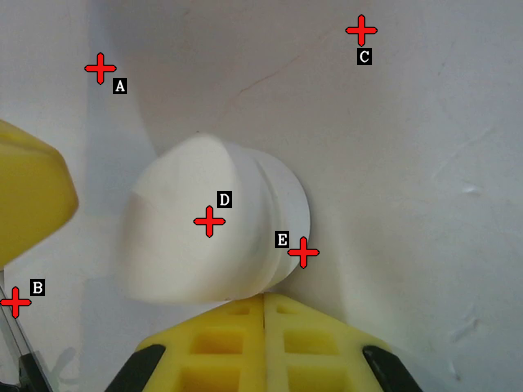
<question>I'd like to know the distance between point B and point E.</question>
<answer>46.1 centimetres</answer>
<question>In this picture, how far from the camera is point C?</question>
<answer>7.3 centimetres</answer>
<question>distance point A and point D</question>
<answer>15.6 centimetres</answer>
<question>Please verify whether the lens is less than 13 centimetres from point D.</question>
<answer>yes</answer>
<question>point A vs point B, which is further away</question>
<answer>point B</answer>
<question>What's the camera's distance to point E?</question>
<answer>8.3 centimetres</answer>
